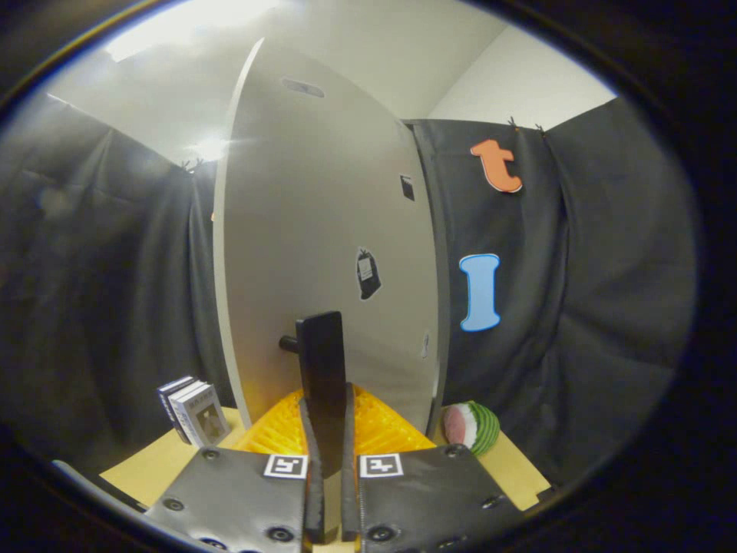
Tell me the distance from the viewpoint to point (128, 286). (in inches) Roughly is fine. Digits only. 24
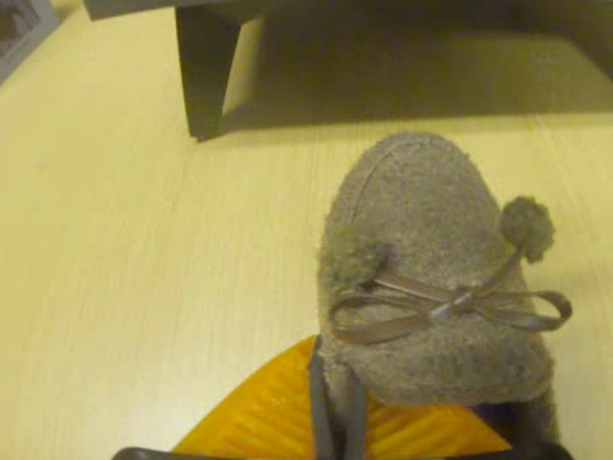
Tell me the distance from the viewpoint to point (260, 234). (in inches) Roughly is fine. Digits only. 9
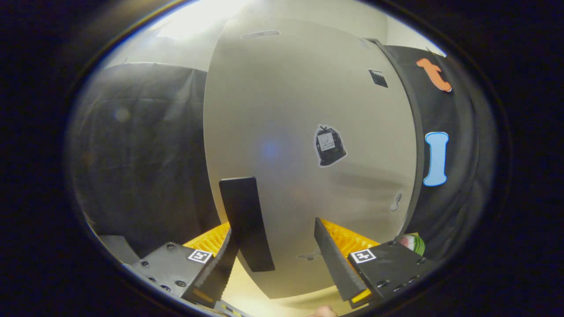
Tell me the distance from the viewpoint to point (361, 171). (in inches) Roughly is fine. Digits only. 6
